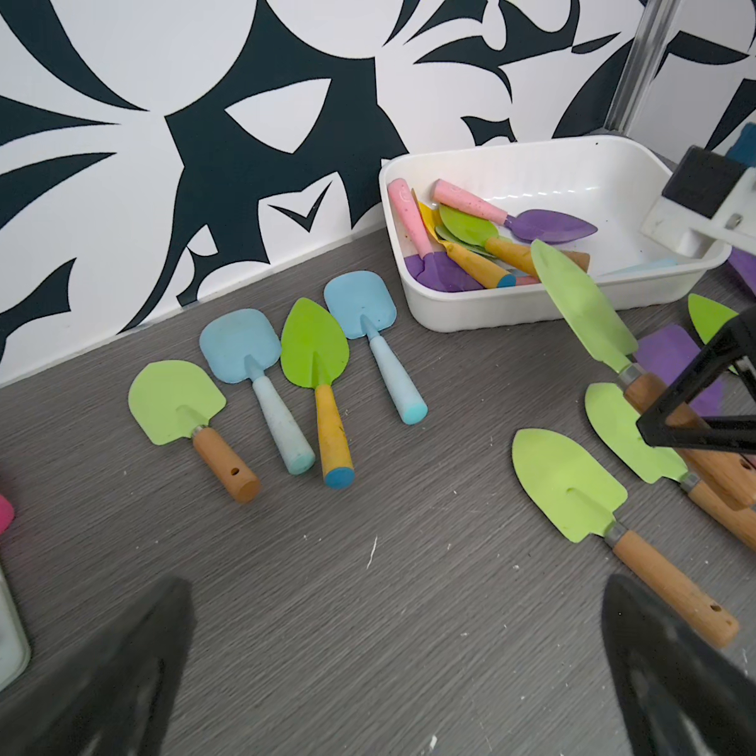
Query: Do you know how far the fingertips are from the white storage box @ (523, 305)?
Result: About 14.5 inches.
